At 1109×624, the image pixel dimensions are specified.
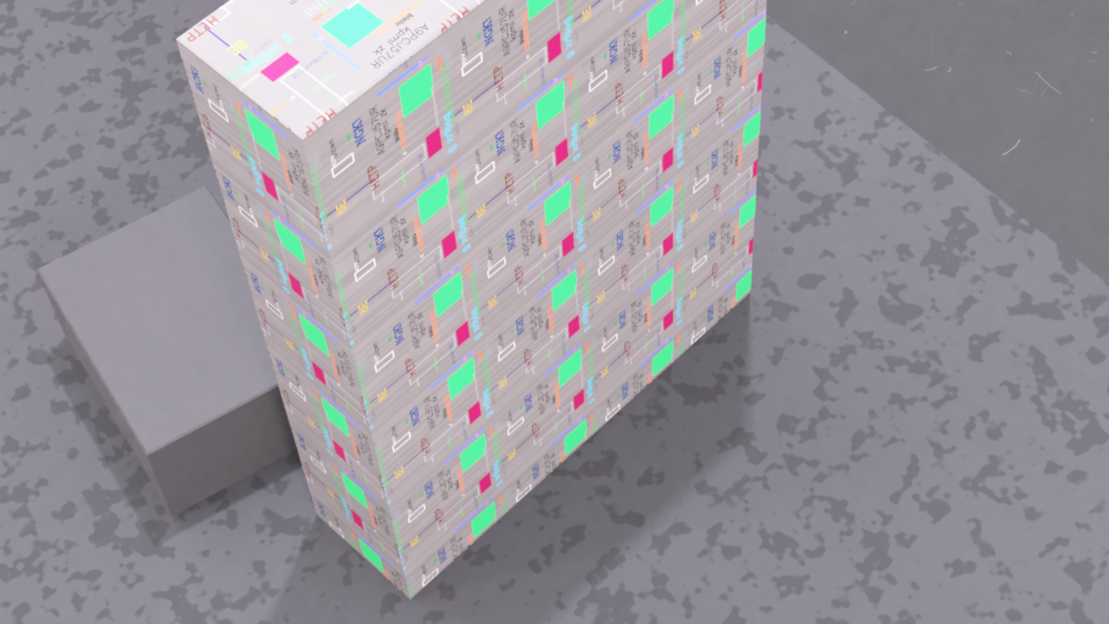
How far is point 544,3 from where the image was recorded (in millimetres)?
623

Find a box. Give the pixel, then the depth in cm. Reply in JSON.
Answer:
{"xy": [175, 347], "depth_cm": 81.9}

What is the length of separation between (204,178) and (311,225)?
335 millimetres

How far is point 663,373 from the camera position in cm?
86.1

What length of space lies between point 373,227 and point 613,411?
0.804 feet

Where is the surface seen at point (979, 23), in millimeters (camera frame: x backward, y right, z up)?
(-1820, 378, 257)

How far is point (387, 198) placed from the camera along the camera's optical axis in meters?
0.62

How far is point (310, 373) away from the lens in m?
0.71

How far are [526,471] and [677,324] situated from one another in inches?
3.53

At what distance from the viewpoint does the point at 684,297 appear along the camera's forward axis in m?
0.83

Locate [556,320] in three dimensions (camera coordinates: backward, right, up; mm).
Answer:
(-757, 1, -3)

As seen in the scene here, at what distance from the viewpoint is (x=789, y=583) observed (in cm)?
80.3

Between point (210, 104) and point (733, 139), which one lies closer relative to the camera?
point (210, 104)

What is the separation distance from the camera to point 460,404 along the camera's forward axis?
739mm

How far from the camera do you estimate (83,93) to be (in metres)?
0.96

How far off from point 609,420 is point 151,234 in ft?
0.68

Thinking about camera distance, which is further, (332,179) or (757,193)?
(757,193)

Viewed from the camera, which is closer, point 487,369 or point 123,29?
point 487,369
